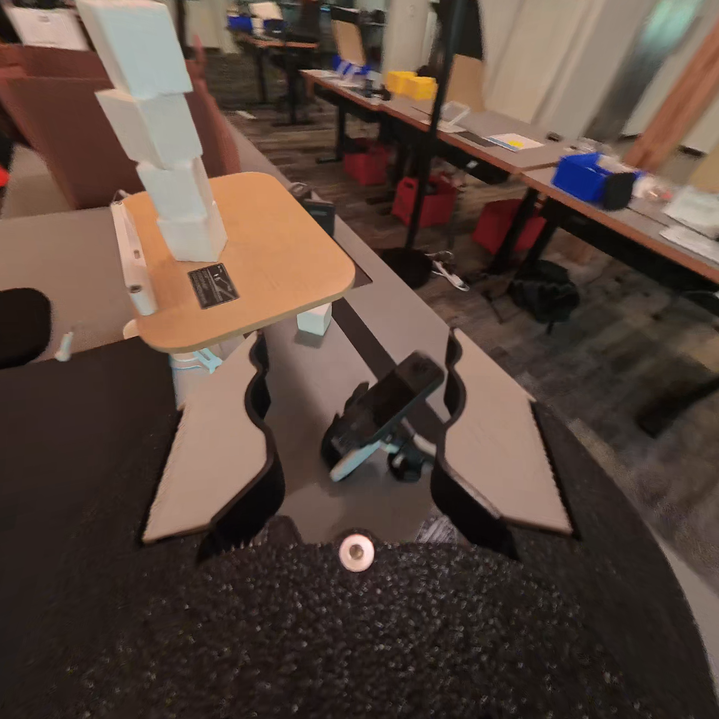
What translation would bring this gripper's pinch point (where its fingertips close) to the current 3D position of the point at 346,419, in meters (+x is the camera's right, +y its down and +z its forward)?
(-0.013, 0.075, 0.153)

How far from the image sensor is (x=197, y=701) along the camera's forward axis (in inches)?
1.46

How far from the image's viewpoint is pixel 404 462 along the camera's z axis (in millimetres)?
371

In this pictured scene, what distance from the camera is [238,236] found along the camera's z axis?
391 mm

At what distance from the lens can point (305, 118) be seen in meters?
4.135

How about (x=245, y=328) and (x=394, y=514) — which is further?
(x=394, y=514)

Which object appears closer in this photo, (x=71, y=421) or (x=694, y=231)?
(x=71, y=421)

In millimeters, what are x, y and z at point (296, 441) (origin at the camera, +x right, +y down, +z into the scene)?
(-87, 113, 416)

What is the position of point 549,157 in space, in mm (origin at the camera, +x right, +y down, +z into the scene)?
(967, -1032, 1537)

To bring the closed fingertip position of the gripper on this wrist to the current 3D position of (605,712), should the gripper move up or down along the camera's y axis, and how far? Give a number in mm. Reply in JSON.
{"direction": "down", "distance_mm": 57}

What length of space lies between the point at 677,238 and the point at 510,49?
14.779 feet

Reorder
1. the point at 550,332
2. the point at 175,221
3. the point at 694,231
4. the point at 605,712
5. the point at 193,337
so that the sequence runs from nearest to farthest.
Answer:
the point at 605,712, the point at 193,337, the point at 175,221, the point at 694,231, the point at 550,332

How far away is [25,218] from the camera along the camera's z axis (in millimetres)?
686

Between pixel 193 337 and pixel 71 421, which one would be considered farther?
pixel 71 421

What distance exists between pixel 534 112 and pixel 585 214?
12.603 ft

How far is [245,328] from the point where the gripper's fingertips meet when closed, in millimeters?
186

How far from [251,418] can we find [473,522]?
2.42 inches

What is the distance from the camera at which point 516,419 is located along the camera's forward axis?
0.085 m

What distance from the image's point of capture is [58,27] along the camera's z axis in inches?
60.54

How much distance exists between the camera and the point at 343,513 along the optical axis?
0.365 m

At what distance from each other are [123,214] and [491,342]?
1675mm

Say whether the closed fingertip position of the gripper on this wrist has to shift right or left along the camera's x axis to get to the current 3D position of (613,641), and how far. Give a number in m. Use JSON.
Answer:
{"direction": "right", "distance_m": 0.038}

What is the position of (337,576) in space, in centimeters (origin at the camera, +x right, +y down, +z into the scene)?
(-0.4, 3.5, 4.9)

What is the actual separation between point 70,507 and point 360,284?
1.824 ft

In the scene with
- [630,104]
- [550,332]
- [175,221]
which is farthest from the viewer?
[630,104]

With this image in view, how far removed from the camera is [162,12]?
8.78 inches

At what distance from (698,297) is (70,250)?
185.5cm
